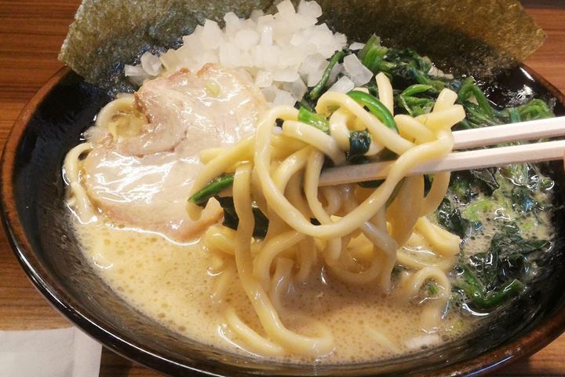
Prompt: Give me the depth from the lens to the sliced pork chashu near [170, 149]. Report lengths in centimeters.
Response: The sliced pork chashu near [170, 149] sits about 25.3 cm away.

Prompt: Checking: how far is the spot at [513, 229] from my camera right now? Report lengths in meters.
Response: 0.240 m from the camera.

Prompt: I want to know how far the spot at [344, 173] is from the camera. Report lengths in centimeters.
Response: Roughly 19.0 cm.

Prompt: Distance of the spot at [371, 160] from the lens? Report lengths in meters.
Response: I'd estimate 0.191 m.

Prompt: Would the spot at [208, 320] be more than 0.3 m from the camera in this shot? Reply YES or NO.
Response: NO.

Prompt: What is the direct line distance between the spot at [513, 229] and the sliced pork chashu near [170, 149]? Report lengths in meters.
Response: Just about 0.113 m.

